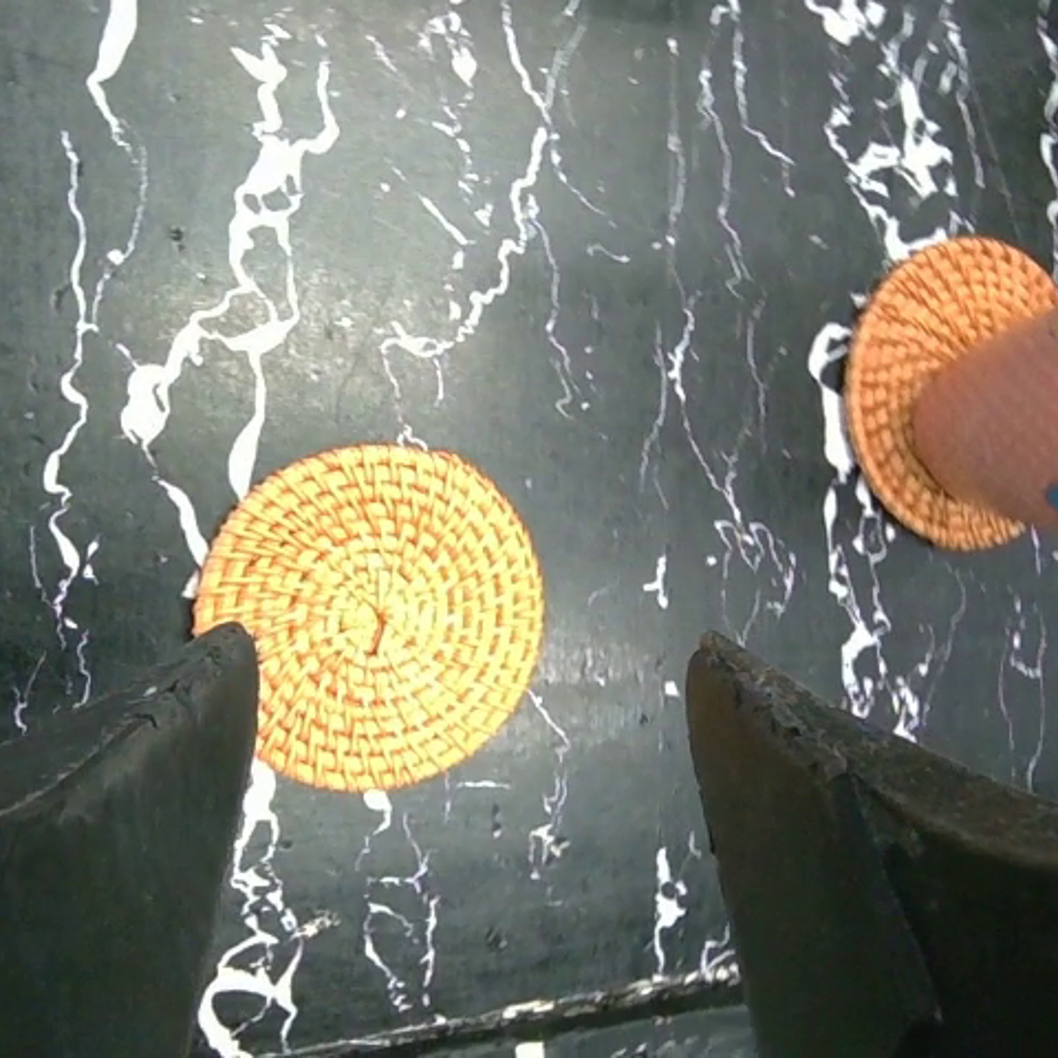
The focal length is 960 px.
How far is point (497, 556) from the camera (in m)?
0.28
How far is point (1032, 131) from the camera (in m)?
0.34
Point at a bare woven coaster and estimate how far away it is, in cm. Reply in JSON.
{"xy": [373, 563], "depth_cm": 26.7}
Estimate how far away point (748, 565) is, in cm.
31.1
